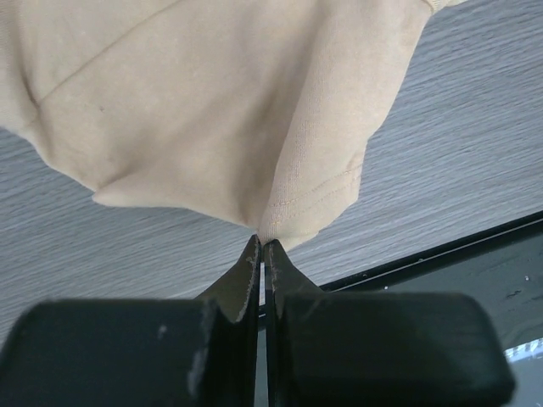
(1) Depth of the cloth at (x=204, y=93) from the viewer?
Solution: 16.4 cm.
(2) How far back from the lens is the surface at (x=282, y=116)?
Solution: 17.2 cm.
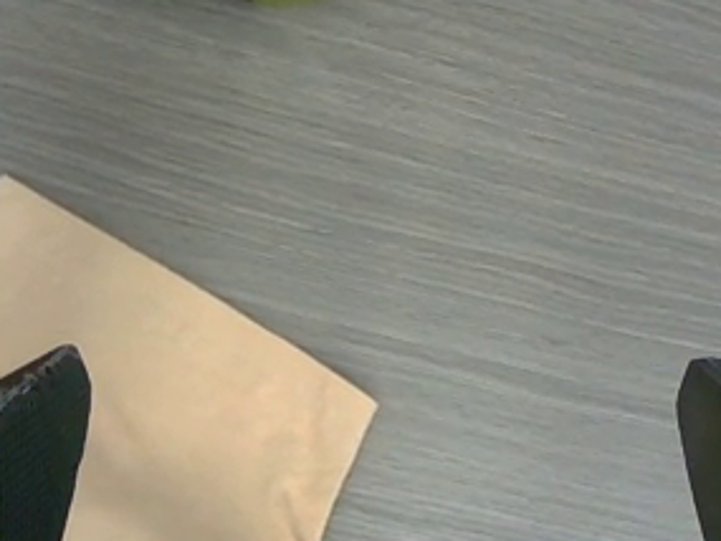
(3) Depth of the surface at (x=373, y=350) from the viewer?
Solution: 41.2 cm.
(4) How far back from the lens is the surface at (x=512, y=72)?
Solution: 44.6 cm.
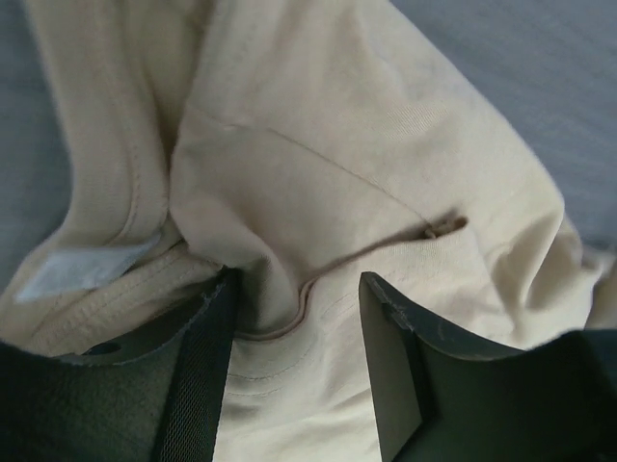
(5) Depth of the surface at (x=35, y=28) from the viewer?
Solution: 9.4 cm.
(6) How far back from the lens is the surface at (x=389, y=403)?
Solution: 10.0 cm.
